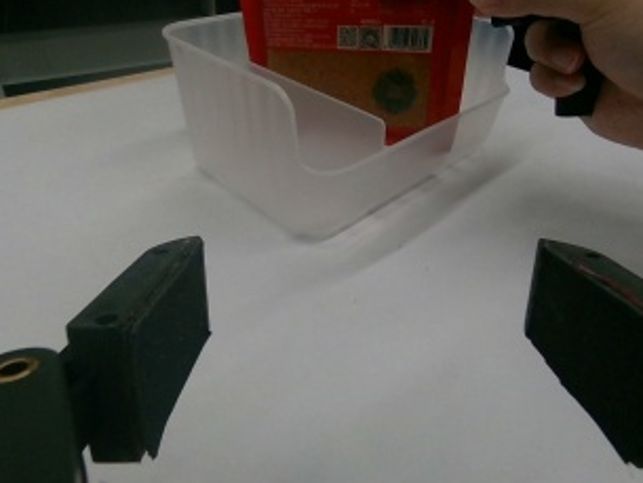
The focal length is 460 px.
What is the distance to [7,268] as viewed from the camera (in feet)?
0.78

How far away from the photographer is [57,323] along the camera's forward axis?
21.4 centimetres

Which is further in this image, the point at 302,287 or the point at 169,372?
the point at 302,287

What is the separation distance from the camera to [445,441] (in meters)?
0.18

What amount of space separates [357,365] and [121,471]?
10.2 cm

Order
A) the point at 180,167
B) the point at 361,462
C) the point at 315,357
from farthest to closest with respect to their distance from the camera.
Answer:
1. the point at 180,167
2. the point at 315,357
3. the point at 361,462

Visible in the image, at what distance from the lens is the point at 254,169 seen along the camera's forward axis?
0.864ft

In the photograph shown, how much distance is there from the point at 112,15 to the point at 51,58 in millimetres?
247

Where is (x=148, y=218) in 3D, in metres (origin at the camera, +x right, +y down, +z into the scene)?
(-0.106, -0.014, 0.280)

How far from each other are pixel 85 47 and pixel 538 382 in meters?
1.75

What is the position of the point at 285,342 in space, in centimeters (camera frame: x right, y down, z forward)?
(-1.7, 4.7, 21.5)

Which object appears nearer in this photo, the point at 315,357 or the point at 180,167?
the point at 315,357

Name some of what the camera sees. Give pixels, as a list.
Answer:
- bin (298,146)

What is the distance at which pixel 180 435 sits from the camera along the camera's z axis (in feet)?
0.58

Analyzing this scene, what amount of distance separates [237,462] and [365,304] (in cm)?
10.0

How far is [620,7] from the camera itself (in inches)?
7.80

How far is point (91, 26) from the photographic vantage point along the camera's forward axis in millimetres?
1516

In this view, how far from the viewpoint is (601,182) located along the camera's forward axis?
356mm
